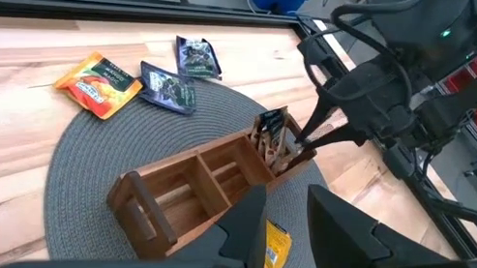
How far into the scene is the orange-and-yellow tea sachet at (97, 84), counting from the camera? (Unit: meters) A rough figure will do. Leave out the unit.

0.35

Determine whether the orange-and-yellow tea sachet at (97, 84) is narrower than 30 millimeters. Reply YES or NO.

NO.

